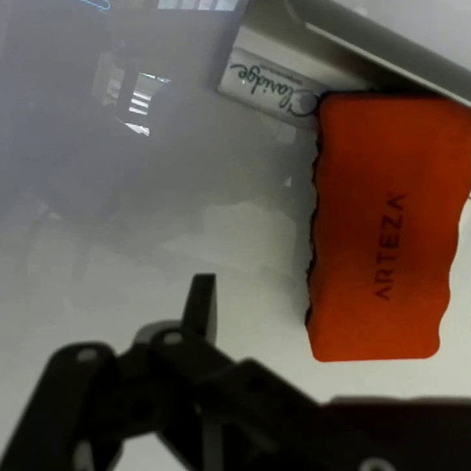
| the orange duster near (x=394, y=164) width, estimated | 5.5 centimeters. |
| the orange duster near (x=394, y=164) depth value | 16.8 centimeters. |
